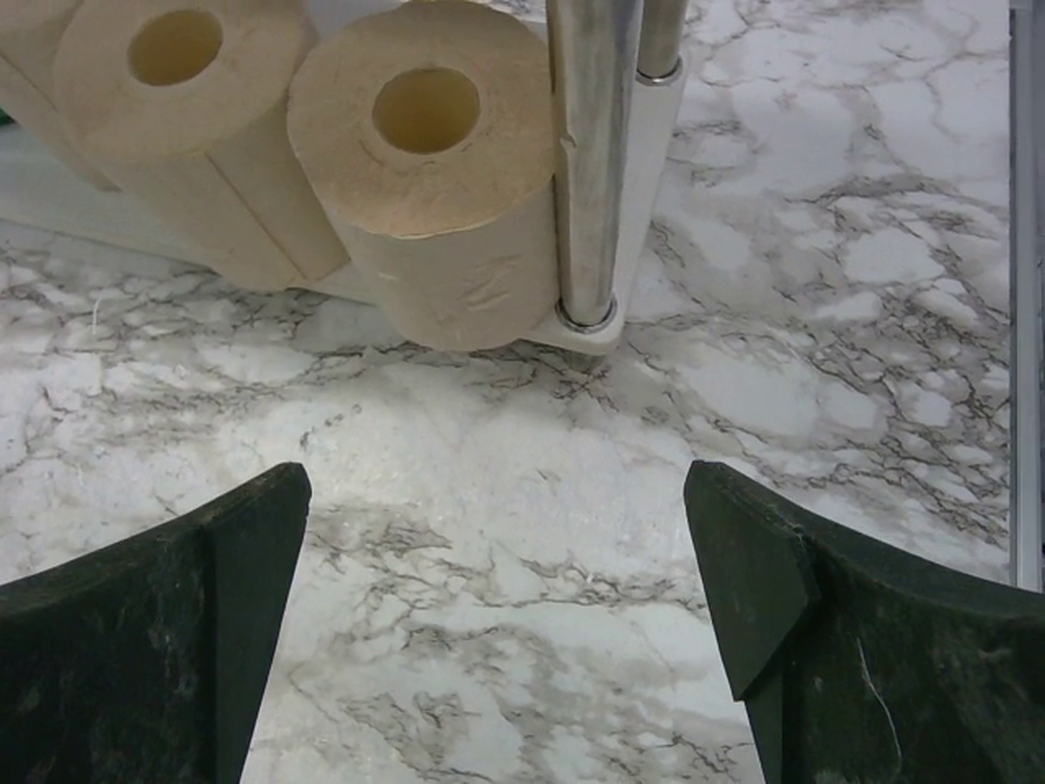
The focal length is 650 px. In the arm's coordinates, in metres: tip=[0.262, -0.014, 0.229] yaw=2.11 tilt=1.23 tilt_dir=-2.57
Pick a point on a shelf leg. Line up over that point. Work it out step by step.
Shelf leg: pixel (588, 164)
Spot straight below the gripper: (543, 563)
Offset right in the picture ≈ 0.026 m
Offset up in the picture ≈ 0.106 m
Picture right, in the arm's axes = (cos(yaw), sin(yaw)) = (cos(2.11), sin(2.11)) = (-0.513, 0.858)
Picture up, in the arm's axes = (-sin(yaw), cos(yaw)) = (-0.858, -0.513)
Move = offset right × picture right + offset up × picture up = 0.026 × (-0.513, 0.858) + 0.106 × (-0.858, -0.513) = (-0.104, -0.032) m
New position = tip + move = (0.262, -0.014) + (-0.104, -0.032) = (0.158, -0.046) m
Distance to move = √((-0.104)² + (-0.032)²) = 0.109 m
Lined up before moving (within 0.02 m)? 0.109 ≥ 0.02, so no
